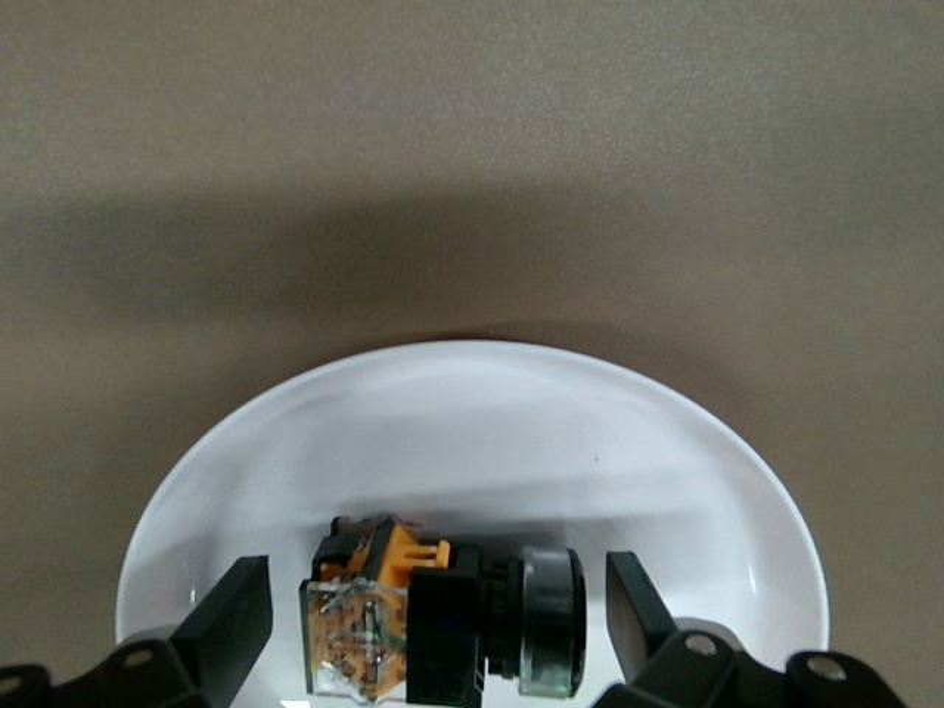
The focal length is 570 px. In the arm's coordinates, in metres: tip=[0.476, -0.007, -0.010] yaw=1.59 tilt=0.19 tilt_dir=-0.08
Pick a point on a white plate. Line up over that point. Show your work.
White plate: at (472, 428)
Going straight down, the gripper lands at: (437, 564)
Error right in the image ≈ 0.011 m
Error up in the image ≈ 0.044 m
Image right, in the arm's axes = (cos(yaw), sin(yaw)) = (cos(1.59), sin(1.59)) = (-0.019, 1.000)
Image up, in the arm's axes = (-sin(yaw), cos(yaw)) = (-1.000, -0.019)
Move = error right × image right + error up × image up = 0.011 × (-0.019, 1.000) + 0.044 × (-1.000, -0.019) = (-0.044, 0.010) m
Target = tip + move = (0.476, -0.007) + (-0.044, 0.010) = (0.432, 0.003) m
Distance to move = √((-0.044)² + 0.010²) = 0.045 m
Lined up before moving (within 0.02 m)? 0.045 ≥ 0.02, so no
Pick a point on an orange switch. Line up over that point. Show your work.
Orange switch: at (428, 627)
Going straight down, the gripper lands at: (437, 564)
Error right in the image ≈ 0.000 m
Error up in the image ≈ 0.007 m (measured in the arm's xy plane; from this camera angle, the point appears below the landing spot)
Image right, in the arm's axes = (cos(yaw), sin(yaw)) = (cos(1.59), sin(1.59)) = (-0.019, 1.000)
Image up, in the arm's axes = (-sin(yaw), cos(yaw)) = (-1.000, -0.019)
Move = error right × image right + error up × image up = 0.000 × (-0.019, 1.000) + 0.007 × (-1.000, -0.019) = (-0.007, 0.000) m
Target = tip + move = (0.476, -0.007) + (-0.007, 0.000) = (0.469, -0.007) m
Distance to move = √((-0.007)² + 0.000²) = 0.007 m
Lined up before moving (within 0.02 m)? 0.007 < 0.02, so yes
